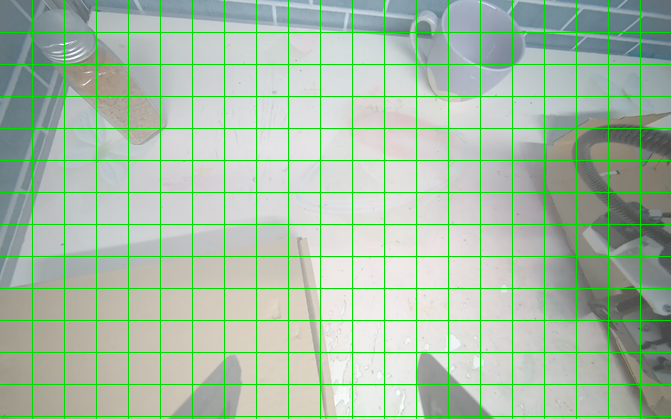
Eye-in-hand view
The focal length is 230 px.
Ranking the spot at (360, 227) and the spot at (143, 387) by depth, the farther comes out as the spot at (360, 227).
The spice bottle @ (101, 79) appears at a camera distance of 0.231 m.
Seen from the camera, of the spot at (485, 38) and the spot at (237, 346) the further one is the spot at (485, 38).
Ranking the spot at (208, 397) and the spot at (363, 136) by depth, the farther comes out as the spot at (363, 136).
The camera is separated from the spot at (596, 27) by 0.445 m.
